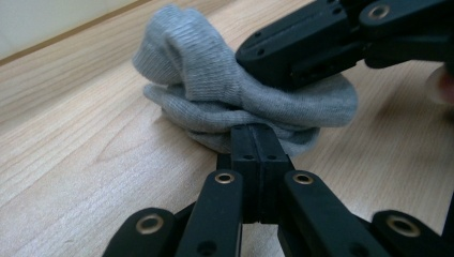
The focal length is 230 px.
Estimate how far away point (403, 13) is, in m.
0.062
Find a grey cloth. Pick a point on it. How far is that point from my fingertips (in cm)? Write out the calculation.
Where the fingertips would meet: at (246, 144), depth ≈ 11.4 cm
Grey cloth: at (210, 96), depth ≈ 9.1 cm
Ahead = object depth − fingertip depth = 9.1 − 11.4 = -2.3 cm
Right of the fingertips ≈ -1.6 cm
Down from the fingertips ≈ -2.0 cm
Distance = √(ahead² + right² + down²) = √((-2.3)² + (-1.6)² + (-2.0)²) = 3.4 cm
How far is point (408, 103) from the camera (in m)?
0.149
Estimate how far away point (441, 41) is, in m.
0.061
